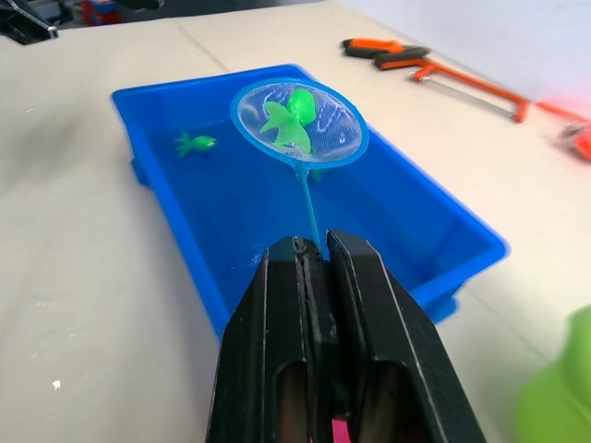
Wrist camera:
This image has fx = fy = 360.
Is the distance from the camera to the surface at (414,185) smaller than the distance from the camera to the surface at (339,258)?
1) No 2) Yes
1
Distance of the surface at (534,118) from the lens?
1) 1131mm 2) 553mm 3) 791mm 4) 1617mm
2
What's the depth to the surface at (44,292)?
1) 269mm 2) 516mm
1
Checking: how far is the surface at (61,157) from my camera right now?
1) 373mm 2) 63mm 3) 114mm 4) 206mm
1
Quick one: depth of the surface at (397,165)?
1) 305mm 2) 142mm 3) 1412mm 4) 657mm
1
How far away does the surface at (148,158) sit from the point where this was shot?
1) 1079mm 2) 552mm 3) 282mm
3
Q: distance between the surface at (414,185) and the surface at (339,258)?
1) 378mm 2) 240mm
2
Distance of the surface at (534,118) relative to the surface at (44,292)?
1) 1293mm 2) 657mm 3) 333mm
2
